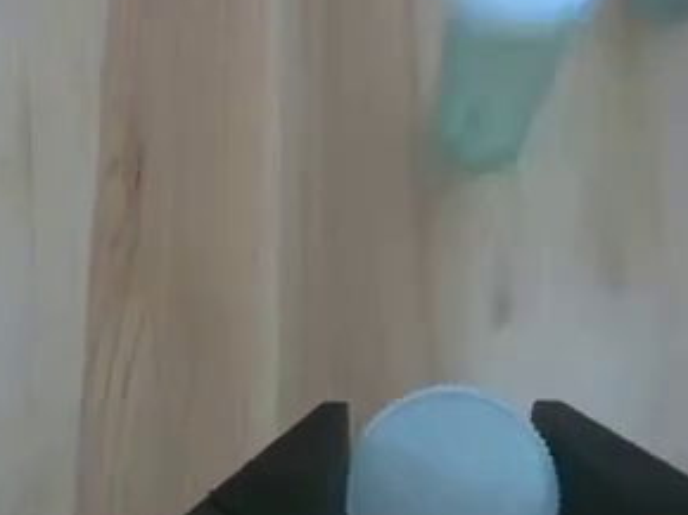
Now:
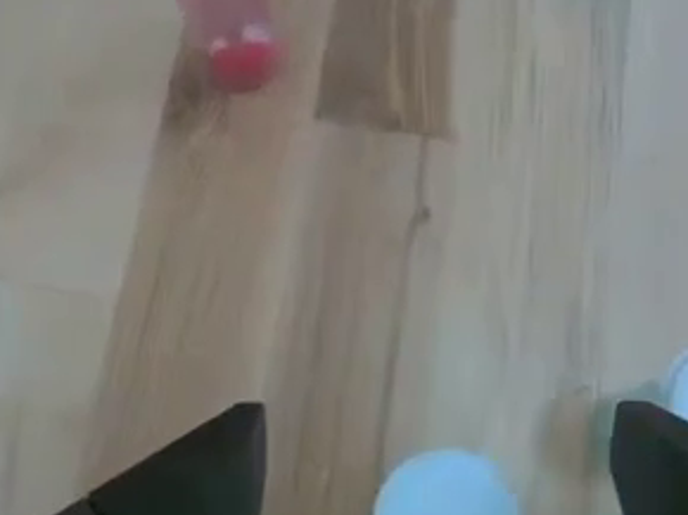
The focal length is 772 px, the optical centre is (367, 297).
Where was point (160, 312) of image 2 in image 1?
out of view
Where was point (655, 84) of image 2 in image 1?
out of view
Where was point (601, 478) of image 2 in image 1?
[629, 27]
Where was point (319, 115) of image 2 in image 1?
out of view
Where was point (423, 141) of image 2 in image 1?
out of view
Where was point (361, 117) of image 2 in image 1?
out of view
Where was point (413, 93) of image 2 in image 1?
out of view
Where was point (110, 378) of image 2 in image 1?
[108, 24]
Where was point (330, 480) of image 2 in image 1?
[355, 76]
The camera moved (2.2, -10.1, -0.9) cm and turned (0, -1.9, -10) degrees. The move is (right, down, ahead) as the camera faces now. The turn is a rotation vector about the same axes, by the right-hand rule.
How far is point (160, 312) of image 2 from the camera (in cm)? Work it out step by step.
Match in image 1: out of view, so can't triangulate
Estimated depth ≈ 20.8 cm
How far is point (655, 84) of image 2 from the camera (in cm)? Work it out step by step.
Match in image 1: out of view, so can't triangulate
Estimated depth ≈ 22.3 cm
